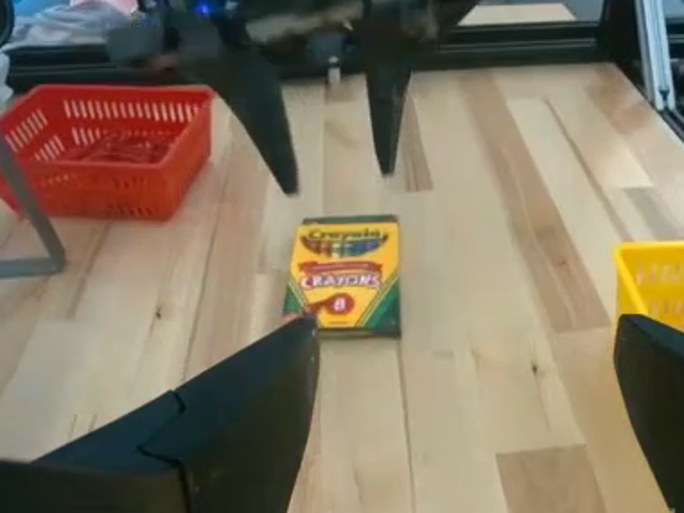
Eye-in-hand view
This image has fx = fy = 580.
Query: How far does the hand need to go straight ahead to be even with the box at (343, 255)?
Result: 27 centimetres
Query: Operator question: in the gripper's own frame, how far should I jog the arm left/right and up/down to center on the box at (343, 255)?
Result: left 6 centimetres, down 9 centimetres
